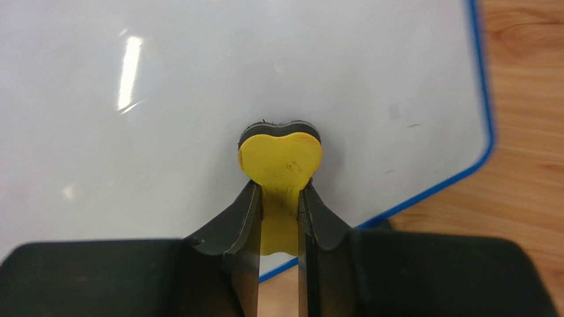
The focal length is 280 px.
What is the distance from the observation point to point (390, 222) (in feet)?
0.62

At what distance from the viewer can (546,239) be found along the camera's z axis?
174 millimetres

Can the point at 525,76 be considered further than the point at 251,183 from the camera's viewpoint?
Yes

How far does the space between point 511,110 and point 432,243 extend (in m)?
0.23

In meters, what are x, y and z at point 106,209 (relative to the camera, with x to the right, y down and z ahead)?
(-0.101, 0.031, 0.167)

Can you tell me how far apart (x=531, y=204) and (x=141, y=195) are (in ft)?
0.81

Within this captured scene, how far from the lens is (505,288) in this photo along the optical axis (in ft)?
0.10

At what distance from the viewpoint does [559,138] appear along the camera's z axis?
7.54 inches

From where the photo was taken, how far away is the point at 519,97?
20.7 cm

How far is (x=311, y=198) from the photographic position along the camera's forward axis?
0.12 metres

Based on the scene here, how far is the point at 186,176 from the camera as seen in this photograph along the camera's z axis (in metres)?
0.16

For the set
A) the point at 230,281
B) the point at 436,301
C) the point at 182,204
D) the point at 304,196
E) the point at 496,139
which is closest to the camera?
the point at 436,301

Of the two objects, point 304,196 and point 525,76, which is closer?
point 304,196

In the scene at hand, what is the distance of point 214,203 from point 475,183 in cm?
17.6

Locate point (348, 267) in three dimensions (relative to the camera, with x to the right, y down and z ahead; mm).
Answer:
(11, 17, 43)

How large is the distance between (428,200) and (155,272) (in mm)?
204

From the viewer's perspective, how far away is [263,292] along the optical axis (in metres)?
0.21
